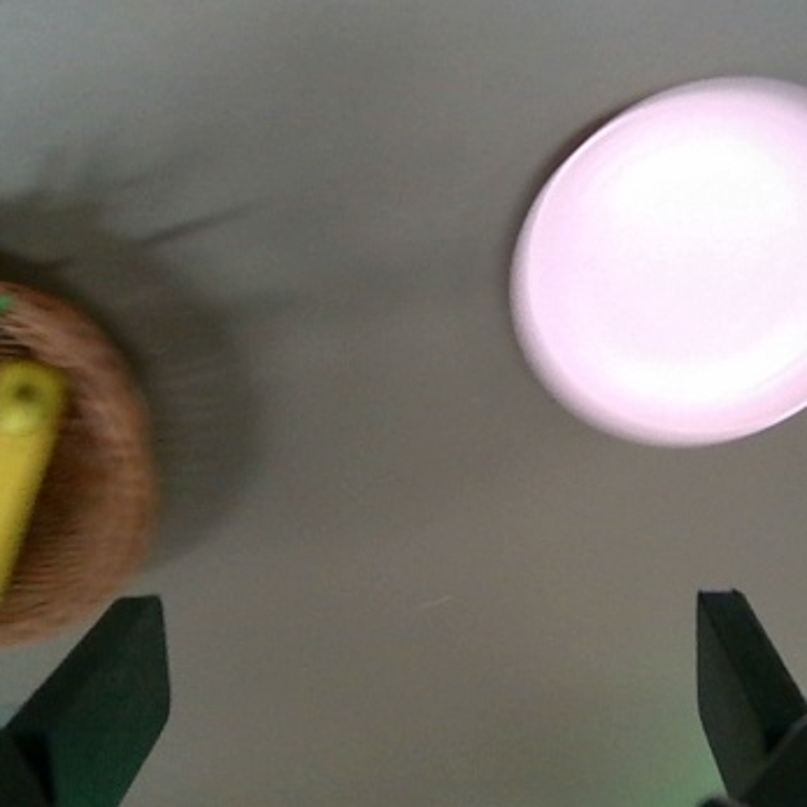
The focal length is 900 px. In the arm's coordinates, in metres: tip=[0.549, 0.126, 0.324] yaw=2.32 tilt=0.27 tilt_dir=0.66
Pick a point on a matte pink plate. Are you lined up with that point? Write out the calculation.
Matte pink plate: pixel (710, 256)
Going straight down, the gripper lands at: (478, 157)
Error right in the image ≈ 0.123 m
Error up in the image ≈ -0.054 m
Image right, in the arm's axes = (cos(yaw), sin(yaw)) = (cos(2.32), sin(2.32)) = (-0.681, 0.732)
Image up, in the arm's axes = (-sin(yaw), cos(yaw)) = (-0.732, -0.681)
Move = error right × image right + error up × image up = 0.123 × (-0.681, 0.732) + (-0.054) × (-0.732, -0.681) = (-0.044, 0.127) m
Goal = tip + move = (0.549, 0.126) + (-0.044, 0.127) = (0.505, 0.253) m
Length of the move = √((-0.044)² + 0.127²) = 0.134 m
Lined up (within 0.02 m)? 0.134 ≥ 0.02, so no
